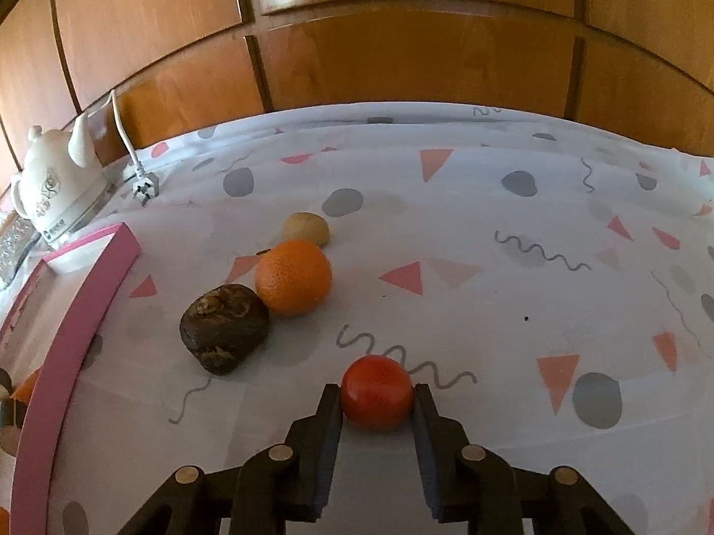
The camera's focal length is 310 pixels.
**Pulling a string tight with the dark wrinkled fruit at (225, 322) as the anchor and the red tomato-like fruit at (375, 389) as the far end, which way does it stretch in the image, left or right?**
right

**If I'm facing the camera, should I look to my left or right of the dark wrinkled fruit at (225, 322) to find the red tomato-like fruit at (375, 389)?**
left

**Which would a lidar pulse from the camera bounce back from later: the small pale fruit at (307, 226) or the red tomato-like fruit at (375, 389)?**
the small pale fruit

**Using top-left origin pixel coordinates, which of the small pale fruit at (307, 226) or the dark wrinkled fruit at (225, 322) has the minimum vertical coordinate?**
the small pale fruit

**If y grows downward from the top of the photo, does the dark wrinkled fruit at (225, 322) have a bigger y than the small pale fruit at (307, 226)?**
yes

